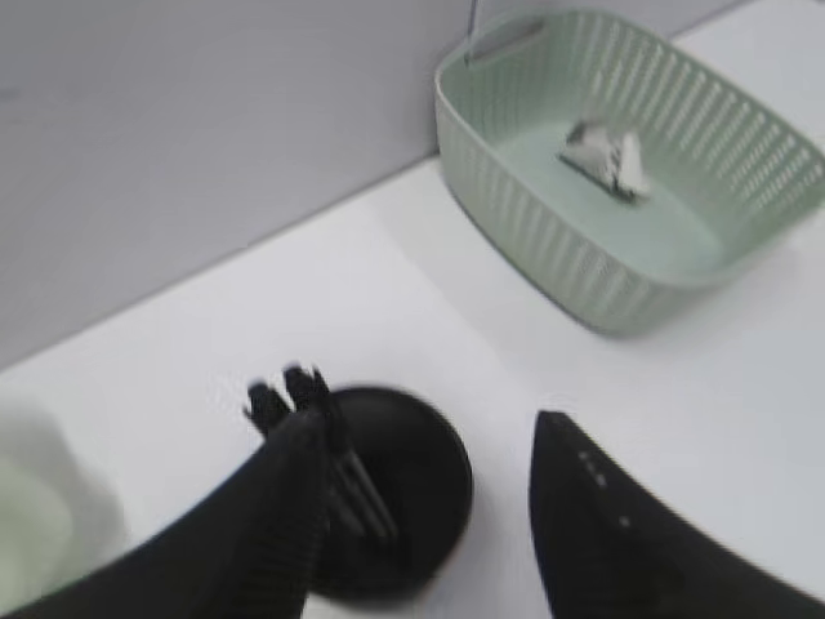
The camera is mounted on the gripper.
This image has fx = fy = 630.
Not the length, the width: how wide is the waste paper near (606,155) (cm)? Round it.
4
Need the closer of the pen holder near (388,490) and the waste paper near (606,155) to the camera.
pen holder
